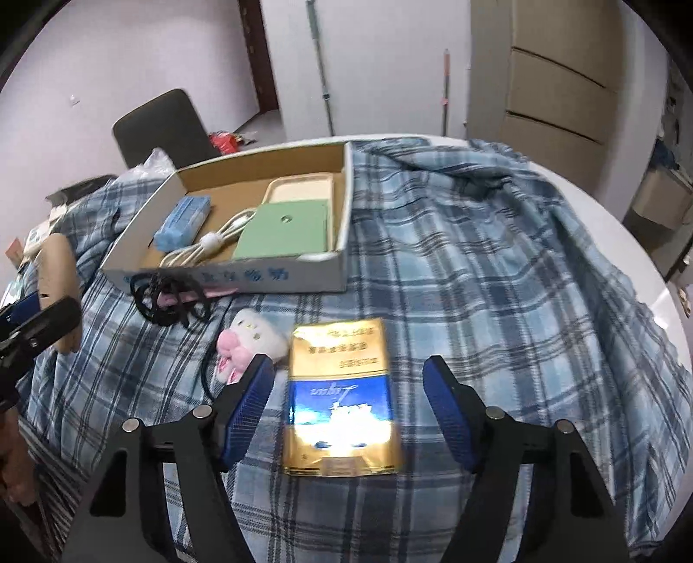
Prompt: Estimate the extra distance from the camera to the dark chair at (160, 126) compared with the cream case at (302, 188). Report lengths in meters.
Response: 0.406

Prompt: i need the depth for the flat green case at (284, 231)
Report lengths in meters.
Response: 0.206

Prompt: Which is closest to the camera between the surface at (359, 277) and the surface at (335, 405)?
Response: surface at (335, 405)

Prompt: Give me the depth of the blue plaid cloth at (476, 259). Report lengths in meters.
Response: 0.199

Prompt: Tell me the distance from the viewpoint to the soft blue packet at (182, 225). Report lengths in meters.
Response: 0.225

Prompt: Find the real distance, not the image one, between the blue plaid cloth at (476, 259) and the flat green case at (284, 231). Report lengths in meters.
Response: 0.158

